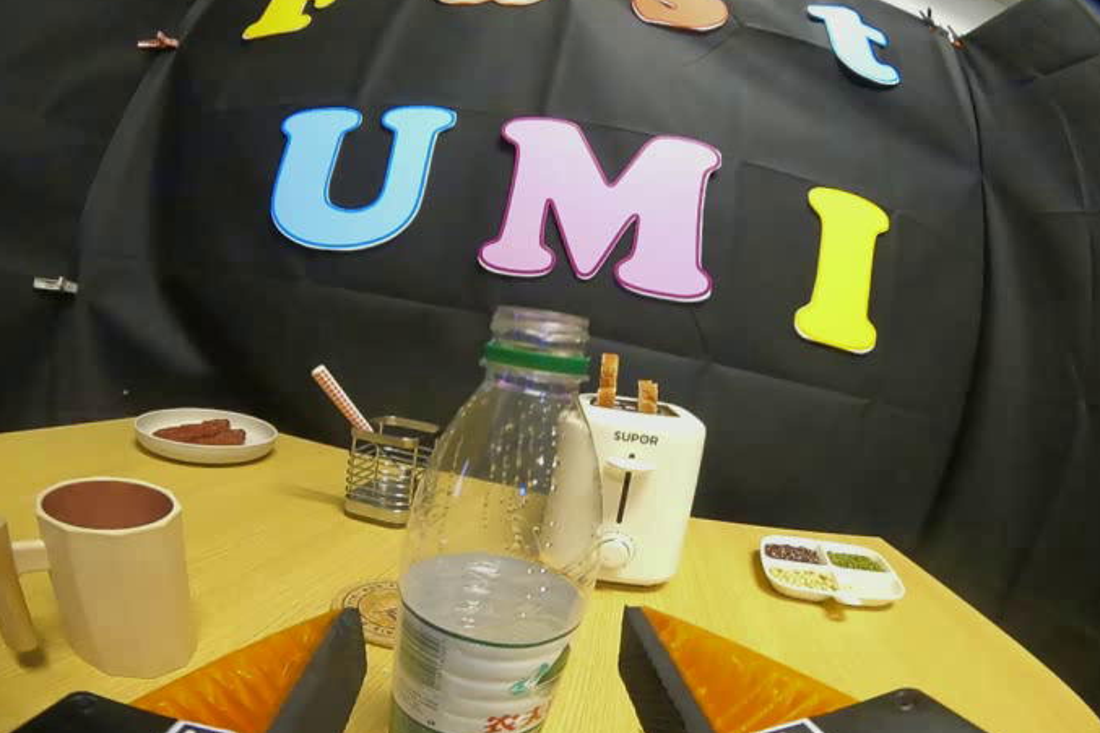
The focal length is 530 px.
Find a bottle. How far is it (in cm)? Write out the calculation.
Pixel: (506, 514)
Endpoints: (405, 541), (594, 576)
Span in pixels = √((594 − 405)² + (576 − 541)²) = 192 px
Actual span ≈ 5.8 cm
Distance = focal length × actual span ÷ span in pixels = 530 × 5.8 ÷ 192 = 16.0 cm
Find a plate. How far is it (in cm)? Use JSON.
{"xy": [202, 454], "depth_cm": 55.4}
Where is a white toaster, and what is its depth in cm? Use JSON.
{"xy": [650, 446], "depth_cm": 38.7}
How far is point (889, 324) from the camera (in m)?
0.667
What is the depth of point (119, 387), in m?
0.889
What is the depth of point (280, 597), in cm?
29.9
